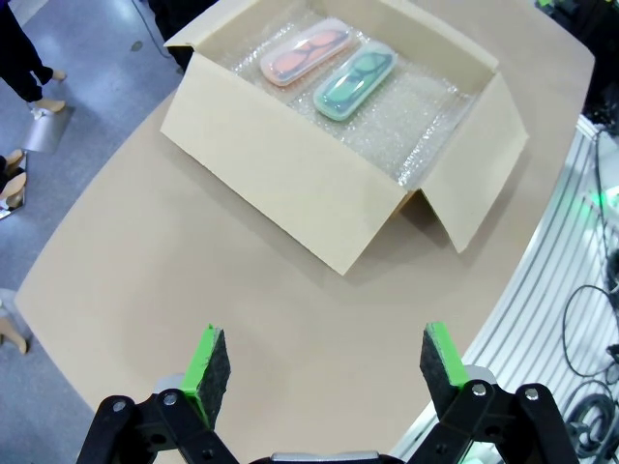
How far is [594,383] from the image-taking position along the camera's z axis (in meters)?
0.54

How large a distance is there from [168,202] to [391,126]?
34.0cm

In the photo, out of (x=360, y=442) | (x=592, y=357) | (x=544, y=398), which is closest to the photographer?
(x=544, y=398)

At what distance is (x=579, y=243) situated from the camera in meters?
0.61

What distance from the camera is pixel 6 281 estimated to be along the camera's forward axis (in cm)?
126.4

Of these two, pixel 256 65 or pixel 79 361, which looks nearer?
pixel 79 361

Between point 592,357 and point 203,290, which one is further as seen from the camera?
point 592,357

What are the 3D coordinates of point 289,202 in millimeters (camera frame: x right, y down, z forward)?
(-23, -42, 423)

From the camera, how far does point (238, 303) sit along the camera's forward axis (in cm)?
44.3

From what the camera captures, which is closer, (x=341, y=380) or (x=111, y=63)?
(x=341, y=380)

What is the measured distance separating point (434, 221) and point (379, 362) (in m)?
0.21

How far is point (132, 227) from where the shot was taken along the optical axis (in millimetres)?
466

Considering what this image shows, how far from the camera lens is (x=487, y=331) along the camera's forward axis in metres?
0.57

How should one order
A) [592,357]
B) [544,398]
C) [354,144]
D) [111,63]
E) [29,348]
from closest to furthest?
[544,398] → [354,144] → [592,357] → [29,348] → [111,63]

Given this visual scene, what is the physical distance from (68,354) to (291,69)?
1.809ft

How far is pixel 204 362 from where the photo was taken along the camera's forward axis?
11.1 centimetres

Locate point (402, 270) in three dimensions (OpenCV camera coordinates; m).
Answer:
(0.125, 0.044, 0.454)

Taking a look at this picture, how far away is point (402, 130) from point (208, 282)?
0.35 metres

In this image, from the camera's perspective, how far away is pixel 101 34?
62.70 inches

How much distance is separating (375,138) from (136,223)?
365 mm

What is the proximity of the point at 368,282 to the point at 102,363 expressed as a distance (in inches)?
15.52

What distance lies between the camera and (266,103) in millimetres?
401

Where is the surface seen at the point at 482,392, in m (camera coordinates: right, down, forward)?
(0.052, 0.047, 0.090)
